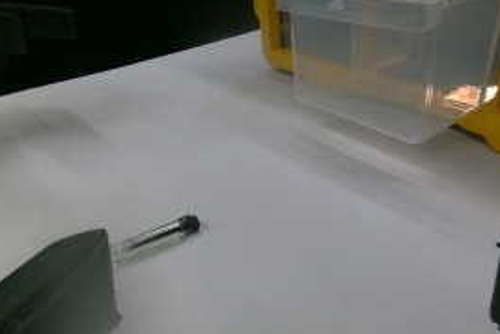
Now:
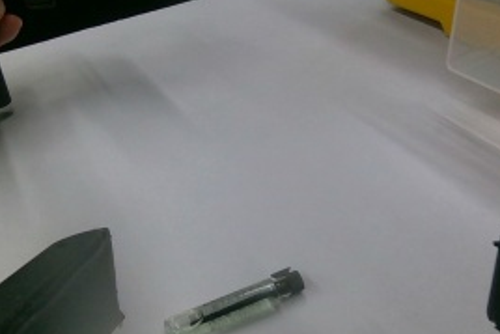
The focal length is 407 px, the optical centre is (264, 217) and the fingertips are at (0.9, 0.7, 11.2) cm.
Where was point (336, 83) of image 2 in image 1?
[229, 116]
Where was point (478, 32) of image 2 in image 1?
[314, 76]
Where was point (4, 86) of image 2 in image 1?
out of view
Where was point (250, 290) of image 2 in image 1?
[164, 228]
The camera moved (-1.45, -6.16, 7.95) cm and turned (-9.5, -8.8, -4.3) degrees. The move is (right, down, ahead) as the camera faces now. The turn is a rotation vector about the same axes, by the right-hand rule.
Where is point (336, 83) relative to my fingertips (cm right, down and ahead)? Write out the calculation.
Match in image 1: (229, 116)
Lens distortion: small
With the camera's turn undone = (229, 116) rotated by (9.5, 8.8, 4.3) degrees = (302, 40)
Parallax in y = 40 − 83 = -43 px
Pixels from centre = 40 − 217 = -177 px
Depth = (focal length × move down − pixels from centre × move ahead) / parallax = (407 × (-6.16) − (-177) × 7.95) / (-43) = (-2507.12 − (-1407.15)) / (-43) = -1099.97 / (-43) = 25.6 cm
Right of the camera = (x − centre x) × depth / focal length = (336 − 264) × 25.6 / 407 = 4.5 cm
Down from the camera = (y − centre y) × depth / focal length = (83 − 217) × 25.6 / 407 = -8.4 cm
Offset = (right, down, depth) − fingertips = (4.5, -8.4, 25.6) − (0.9, 0.7, 11.2) = (3.6, -9.1, 14.4) cm
Between the fingers? no
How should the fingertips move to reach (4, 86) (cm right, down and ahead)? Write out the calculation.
Match in image 1: out of view, so can't triangulate
Depth ≈ 27.3 cm
Right of the camera ≈ -17.6 cm
Down from the camera ≈ -8.9 cm
Offset = (right, down, depth) − fingertips = (-17.6, -8.9, 27.3) − (0.9, 0.7, 11.2) = (-18.5, -9.6, 16.1) cm
Between the fingers? no
